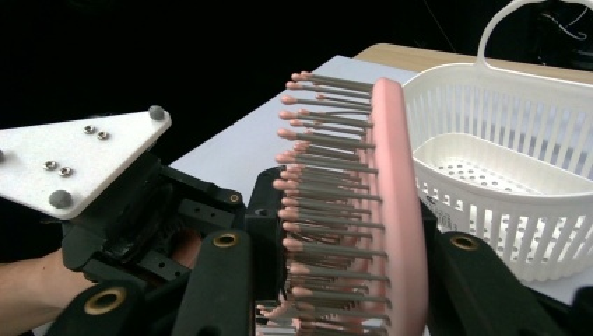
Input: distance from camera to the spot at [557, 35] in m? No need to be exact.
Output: 1.13
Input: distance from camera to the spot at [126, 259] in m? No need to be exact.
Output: 0.16
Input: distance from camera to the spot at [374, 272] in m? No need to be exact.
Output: 0.07
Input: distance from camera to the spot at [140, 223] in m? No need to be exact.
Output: 0.16
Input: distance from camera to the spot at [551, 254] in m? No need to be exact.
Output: 0.18
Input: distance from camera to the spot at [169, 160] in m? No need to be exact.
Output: 1.04
